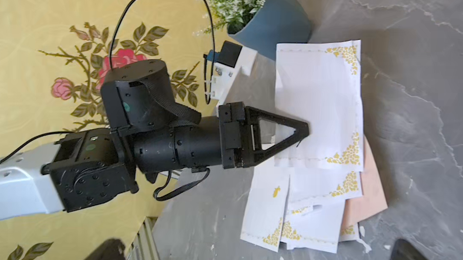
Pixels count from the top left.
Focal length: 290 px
Hit the stationery paper at <317, 93> sideways toward the farthest side edge of the frame. Which way is that, left or right? left
Pulling the stationery paper at <317, 93> toward the side edge of the photo it's closest to: right or left? right
